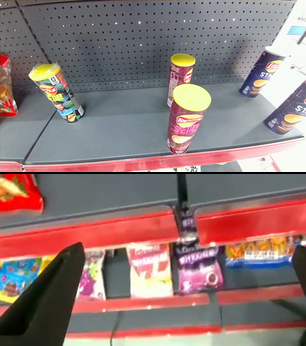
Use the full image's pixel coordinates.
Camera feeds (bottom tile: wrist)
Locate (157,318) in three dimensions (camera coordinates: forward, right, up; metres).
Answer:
(1.051, 0.021, -0.231)

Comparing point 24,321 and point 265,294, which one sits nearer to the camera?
point 24,321

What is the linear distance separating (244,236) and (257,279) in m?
0.38

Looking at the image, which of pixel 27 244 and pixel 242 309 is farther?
pixel 242 309

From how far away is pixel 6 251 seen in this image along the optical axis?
0.36 m

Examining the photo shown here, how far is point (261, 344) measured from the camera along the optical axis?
982mm

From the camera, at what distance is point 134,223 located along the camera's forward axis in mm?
293

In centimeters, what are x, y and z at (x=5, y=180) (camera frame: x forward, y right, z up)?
(31.0, -16.3, 8.9)

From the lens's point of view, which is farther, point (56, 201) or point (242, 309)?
point (242, 309)

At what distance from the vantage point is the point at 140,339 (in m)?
1.10

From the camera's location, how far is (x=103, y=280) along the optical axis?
736 mm

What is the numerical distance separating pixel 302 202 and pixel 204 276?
413mm

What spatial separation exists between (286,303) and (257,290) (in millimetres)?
419

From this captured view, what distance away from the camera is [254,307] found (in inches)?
38.39

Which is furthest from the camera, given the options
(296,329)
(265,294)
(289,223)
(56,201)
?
(296,329)

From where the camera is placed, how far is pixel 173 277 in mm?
676

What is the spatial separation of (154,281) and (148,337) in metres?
0.49

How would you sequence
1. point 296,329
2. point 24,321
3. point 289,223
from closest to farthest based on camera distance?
point 24,321, point 289,223, point 296,329

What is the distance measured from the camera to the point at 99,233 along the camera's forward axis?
31.0cm

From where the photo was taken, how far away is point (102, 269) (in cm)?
74.9

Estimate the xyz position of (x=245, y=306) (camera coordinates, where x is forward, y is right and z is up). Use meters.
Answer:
(0.985, 0.349, -0.175)

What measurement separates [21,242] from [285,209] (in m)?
0.30

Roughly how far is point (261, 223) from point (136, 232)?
0.432 ft
